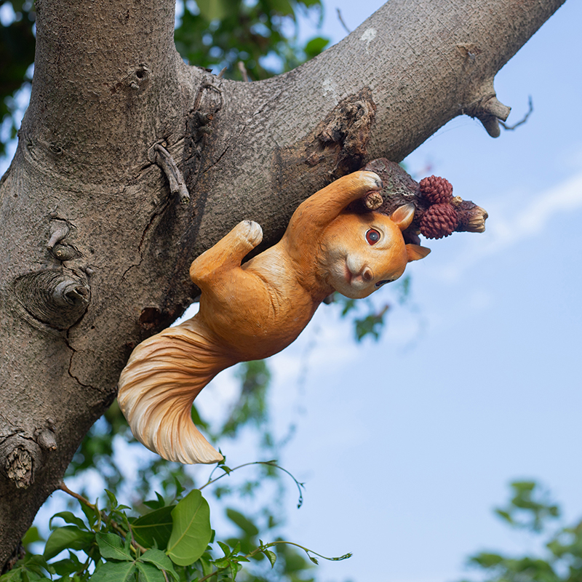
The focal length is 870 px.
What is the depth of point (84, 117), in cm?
69.2
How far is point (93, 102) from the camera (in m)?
0.688
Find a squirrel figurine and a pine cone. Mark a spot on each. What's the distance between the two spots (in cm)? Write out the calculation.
Squirrel figurine: at (260, 306), depth ≈ 70.9 cm
Pine cone: at (439, 221), depth ≈ 74.2 cm
Offset across the image ≈ 16.8 cm
Depth offset = 74.2 - 70.9 = 3.3 cm
Distance = sqrt(offset across the image^2 + depth offset^2) = sqrt(16.8^2 + 3.3^2) = 17.1 cm
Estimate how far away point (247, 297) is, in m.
0.705
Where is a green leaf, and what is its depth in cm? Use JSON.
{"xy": [189, 529], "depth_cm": 72.4}
